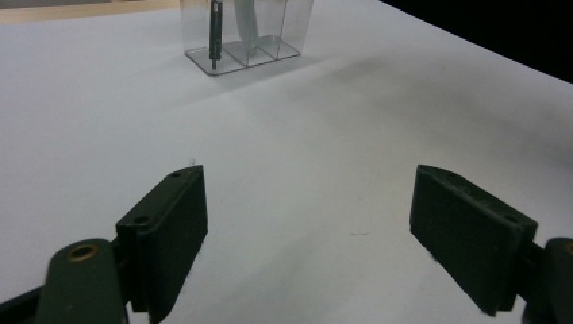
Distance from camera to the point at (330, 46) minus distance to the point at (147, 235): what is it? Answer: 32.9 cm
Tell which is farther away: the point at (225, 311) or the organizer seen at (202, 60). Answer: the organizer seen at (202, 60)
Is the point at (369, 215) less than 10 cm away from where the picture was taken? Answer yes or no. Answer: no
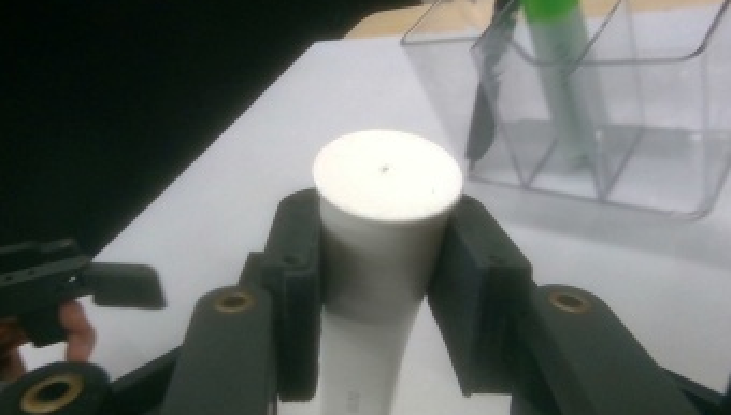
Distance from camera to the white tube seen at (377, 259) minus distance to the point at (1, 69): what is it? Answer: -83.9 cm
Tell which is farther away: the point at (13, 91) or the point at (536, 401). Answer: the point at (13, 91)
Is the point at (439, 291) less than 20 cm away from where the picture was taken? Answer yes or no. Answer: yes
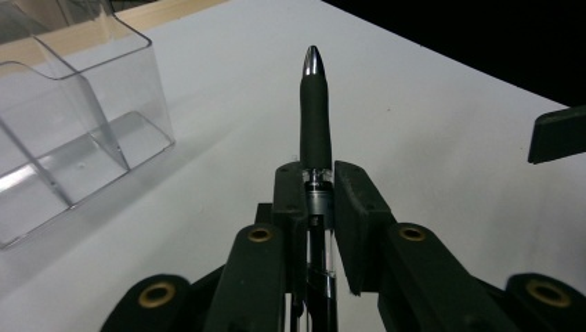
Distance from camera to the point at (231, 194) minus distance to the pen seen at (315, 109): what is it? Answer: 12.0 cm
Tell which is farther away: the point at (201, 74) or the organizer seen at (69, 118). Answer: the point at (201, 74)
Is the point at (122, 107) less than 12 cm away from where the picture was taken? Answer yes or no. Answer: no
